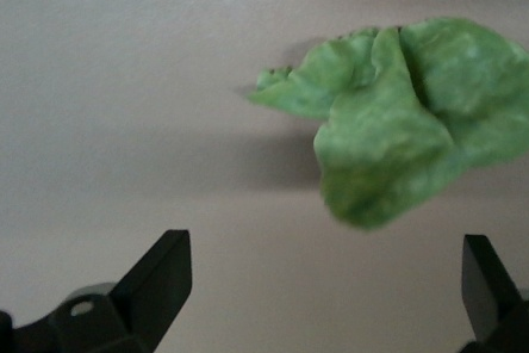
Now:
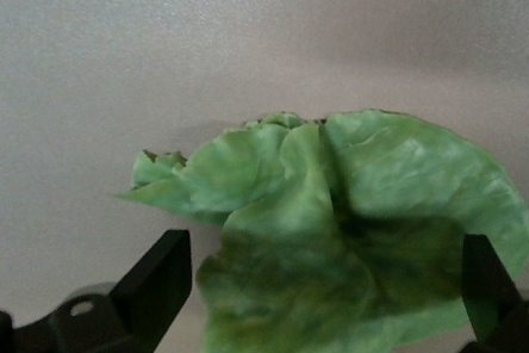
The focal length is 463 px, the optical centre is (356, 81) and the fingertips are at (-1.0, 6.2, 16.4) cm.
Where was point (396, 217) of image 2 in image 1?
[459, 93]
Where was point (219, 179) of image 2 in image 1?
[325, 77]
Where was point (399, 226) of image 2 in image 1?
[462, 100]
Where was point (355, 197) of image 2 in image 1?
[427, 82]
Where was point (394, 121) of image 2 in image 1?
[452, 22]
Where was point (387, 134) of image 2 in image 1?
[448, 32]
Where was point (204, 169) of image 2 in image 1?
[313, 71]
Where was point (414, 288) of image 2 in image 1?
[476, 137]
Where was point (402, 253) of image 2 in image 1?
[466, 118]
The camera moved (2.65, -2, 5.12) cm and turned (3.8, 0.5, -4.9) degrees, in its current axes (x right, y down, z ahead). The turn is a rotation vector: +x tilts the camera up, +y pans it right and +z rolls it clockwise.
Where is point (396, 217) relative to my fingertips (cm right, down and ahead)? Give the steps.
In image 1: (459, 93)
Lens distortion: small
Corrected for the turn = (459, 93) rotated by (-3.8, -0.5, 4.9) degrees = (453, 132)
Disparity in y = 132 - 217 = -85 px
Pixels from centre = 132 - 81 = 51 px
Depth = (focal length * move down - pixels from centre * move ahead) / disparity = (463 * (-2) - 51 * 5.12) / (-85) = (-926 - 261.12) / (-85) = -1187.12 / (-85) = 14.0 cm
Right of the camera = (x - centre x) * depth / focal length = (396 - 356) * 14.0 / 463 = 1.2 cm
Down from the camera = (y - centre y) * depth / focal length = (217 - 81) * 14.0 / 463 = 4.1 cm
Offset = (right, down, depth) - fingertips = (1.2, 4.1, 14.0) - (-1.0, 6.2, 16.4) = (2.2, -2.1, -2.4) cm
Between the fingers? no
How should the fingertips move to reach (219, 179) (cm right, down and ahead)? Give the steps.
In image 1: (325, 77)
Lens distortion: small
Corrected for the turn = (325, 77) rotated by (-3.8, -0.5, 4.9) degrees = (320, 105)
Disparity in x = 320 - 219 = 101 px
Pixels from centre = 320 - 356 = -36 px
Depth = (focal length * move right - pixels from centre * move ahead) / disparity = (463 * 2.65 - (-36) * 5.12) / 101 = (1226.95 - (-184.32)) / 101 = 1411.27 / 101 = 14.0 cm
Right of the camera = (x - centre x) * depth / focal length = (219 - 356) * 14.0 / 463 = -4.1 cm
Down from the camera = (y - centre y) * depth / focal length = (179 - 81) * 14.0 / 463 = 3.0 cm
Offset = (right, down, depth) - fingertips = (-4.1, 3.0, 14.0) - (-1.0, 6.2, 16.4) = (-3.1, -3.2, -2.4) cm
Between the fingers? no
